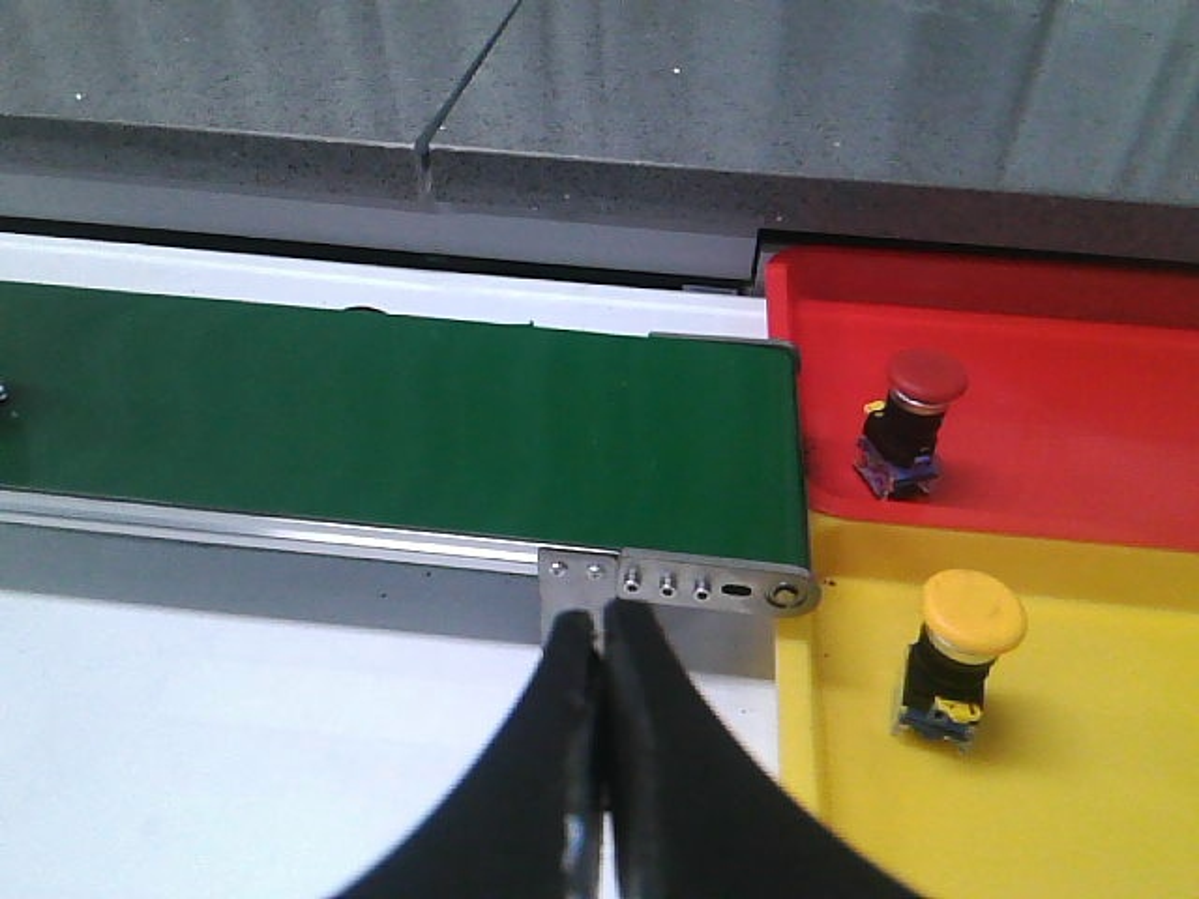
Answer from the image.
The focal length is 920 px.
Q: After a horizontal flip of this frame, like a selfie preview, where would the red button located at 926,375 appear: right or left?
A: left
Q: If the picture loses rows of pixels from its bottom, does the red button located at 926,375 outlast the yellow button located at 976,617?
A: yes
